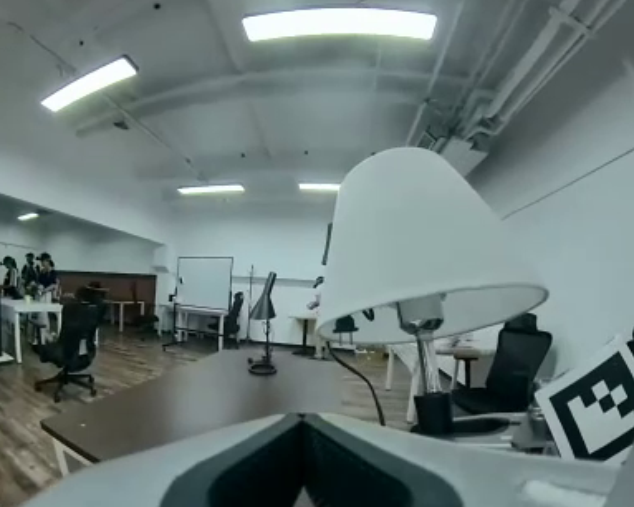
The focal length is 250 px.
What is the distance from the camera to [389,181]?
20.5cm

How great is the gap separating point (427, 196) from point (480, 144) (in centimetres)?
308.6

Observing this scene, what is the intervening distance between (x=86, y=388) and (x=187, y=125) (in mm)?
3524

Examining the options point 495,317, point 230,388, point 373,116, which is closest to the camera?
point 495,317

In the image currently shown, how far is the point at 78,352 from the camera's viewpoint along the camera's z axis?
1584 mm

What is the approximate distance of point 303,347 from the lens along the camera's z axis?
4.633m

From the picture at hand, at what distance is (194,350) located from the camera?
3.839m

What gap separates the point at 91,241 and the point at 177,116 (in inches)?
175.53

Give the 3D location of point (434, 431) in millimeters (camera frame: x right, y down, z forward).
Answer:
(104, 147, 171)

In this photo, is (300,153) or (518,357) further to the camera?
(300,153)

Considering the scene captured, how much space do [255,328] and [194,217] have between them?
2.821m

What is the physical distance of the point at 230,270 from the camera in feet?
12.609

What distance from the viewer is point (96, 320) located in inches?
70.67

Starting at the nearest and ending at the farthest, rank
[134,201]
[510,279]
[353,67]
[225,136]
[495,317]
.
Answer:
[510,279] → [495,317] → [353,67] → [225,136] → [134,201]

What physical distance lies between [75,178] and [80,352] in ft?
9.691

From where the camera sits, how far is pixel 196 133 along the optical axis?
132.70 inches

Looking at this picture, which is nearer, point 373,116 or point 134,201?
point 373,116

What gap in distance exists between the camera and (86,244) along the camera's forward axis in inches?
192.59

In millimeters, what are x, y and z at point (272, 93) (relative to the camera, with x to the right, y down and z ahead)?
(-468, -1803, 2590)

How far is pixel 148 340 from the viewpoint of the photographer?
13.430 feet

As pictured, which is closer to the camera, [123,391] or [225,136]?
[123,391]

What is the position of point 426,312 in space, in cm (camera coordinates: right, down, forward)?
(10.3, 5.3, 22.1)

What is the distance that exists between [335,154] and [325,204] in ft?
4.317
